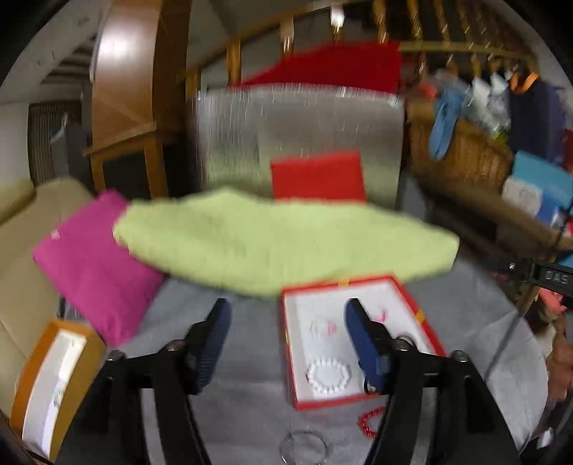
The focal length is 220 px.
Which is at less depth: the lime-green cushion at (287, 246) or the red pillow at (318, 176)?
Looks like the lime-green cushion.
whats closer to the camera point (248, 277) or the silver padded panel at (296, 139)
Point (248, 277).
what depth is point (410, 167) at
89.1 centimeters or so.
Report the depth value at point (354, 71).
About 72.8 centimeters.
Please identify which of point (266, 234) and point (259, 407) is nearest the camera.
Point (259, 407), it seems.
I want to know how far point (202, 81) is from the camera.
Roughly 83.2 centimeters.
